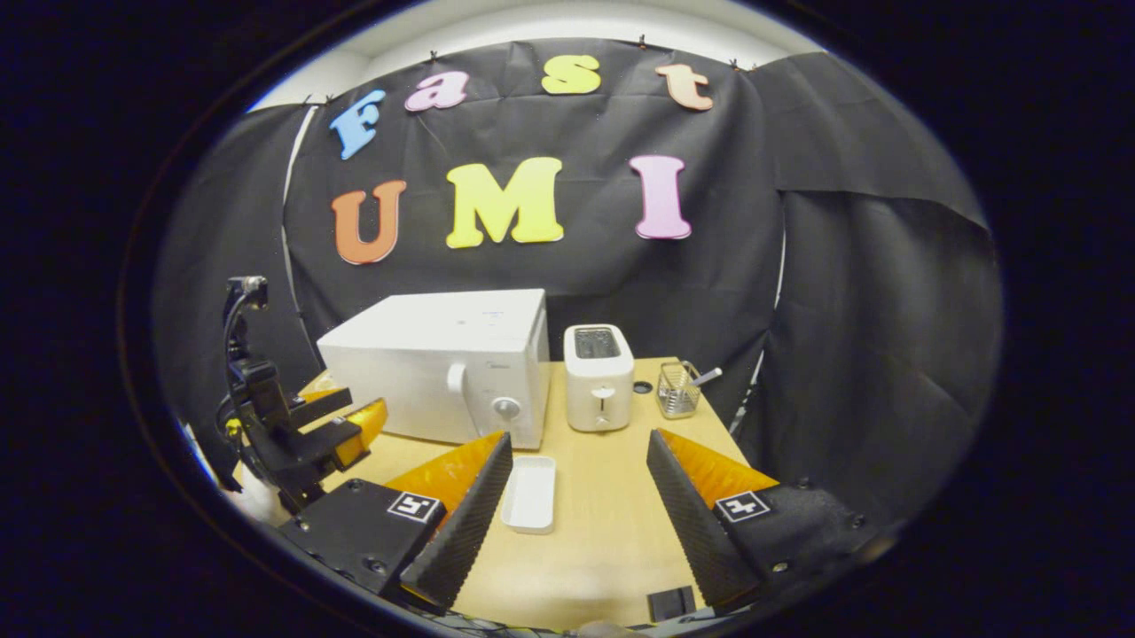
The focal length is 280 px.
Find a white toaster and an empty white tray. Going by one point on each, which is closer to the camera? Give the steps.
White toaster: pixel (600, 380), depth ≈ 47.1 cm
Empty white tray: pixel (530, 494), depth ≈ 36.1 cm
Comparison: 36.1 < 47.1
Closer: empty white tray
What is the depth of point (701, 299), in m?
0.842
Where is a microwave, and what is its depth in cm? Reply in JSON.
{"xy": [443, 377], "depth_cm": 39.4}
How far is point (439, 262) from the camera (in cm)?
80.7
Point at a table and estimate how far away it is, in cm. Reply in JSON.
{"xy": [603, 531], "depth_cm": 30.1}
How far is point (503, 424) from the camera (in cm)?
43.7
